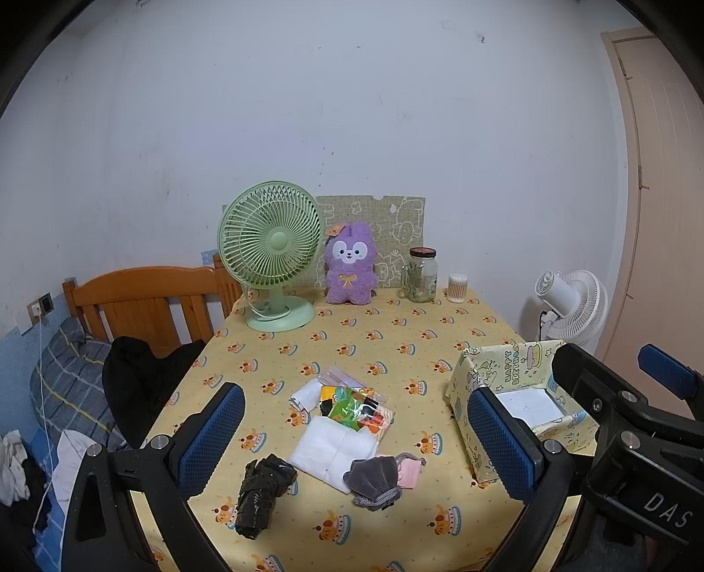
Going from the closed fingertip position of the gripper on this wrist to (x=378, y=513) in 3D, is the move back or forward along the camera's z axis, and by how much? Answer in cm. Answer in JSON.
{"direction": "forward", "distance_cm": 9.7}

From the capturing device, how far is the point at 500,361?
345 millimetres

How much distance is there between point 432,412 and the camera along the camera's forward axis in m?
0.367

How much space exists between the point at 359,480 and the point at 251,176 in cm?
76.7

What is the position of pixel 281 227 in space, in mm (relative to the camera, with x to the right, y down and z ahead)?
(-137, -149, 479)

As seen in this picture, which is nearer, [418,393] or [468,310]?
[418,393]

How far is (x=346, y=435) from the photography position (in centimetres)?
28.8

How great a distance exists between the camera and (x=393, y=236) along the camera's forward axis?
30.63 inches

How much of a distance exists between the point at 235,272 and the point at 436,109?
71.3 centimetres

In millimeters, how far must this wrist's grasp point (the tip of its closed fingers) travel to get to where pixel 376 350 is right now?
401

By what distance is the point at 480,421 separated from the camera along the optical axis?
9.6 centimetres

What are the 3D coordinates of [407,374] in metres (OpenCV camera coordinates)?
(0.091, 0.116, 0.453)

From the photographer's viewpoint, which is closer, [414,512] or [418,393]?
[414,512]

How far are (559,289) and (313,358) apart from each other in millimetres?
763

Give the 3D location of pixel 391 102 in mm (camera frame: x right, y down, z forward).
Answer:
(104, -587, 609)

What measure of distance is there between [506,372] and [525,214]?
685mm

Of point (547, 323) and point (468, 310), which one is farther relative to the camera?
point (547, 323)

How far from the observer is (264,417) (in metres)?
0.361

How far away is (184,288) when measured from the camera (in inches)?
29.84

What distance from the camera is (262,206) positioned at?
0.451 metres

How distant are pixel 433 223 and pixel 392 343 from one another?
0.425m

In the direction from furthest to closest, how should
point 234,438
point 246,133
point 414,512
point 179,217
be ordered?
1. point 179,217
2. point 246,133
3. point 234,438
4. point 414,512

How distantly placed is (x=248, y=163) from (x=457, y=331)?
2.352 ft

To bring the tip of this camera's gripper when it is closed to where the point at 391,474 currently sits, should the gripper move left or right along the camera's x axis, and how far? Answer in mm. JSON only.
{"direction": "right", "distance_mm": 38}

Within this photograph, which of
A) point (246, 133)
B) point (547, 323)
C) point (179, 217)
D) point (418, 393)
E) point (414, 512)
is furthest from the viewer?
point (547, 323)

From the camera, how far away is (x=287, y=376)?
17.83 inches

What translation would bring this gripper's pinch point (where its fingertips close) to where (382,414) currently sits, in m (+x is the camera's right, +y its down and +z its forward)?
(0.034, 0.097, 0.186)
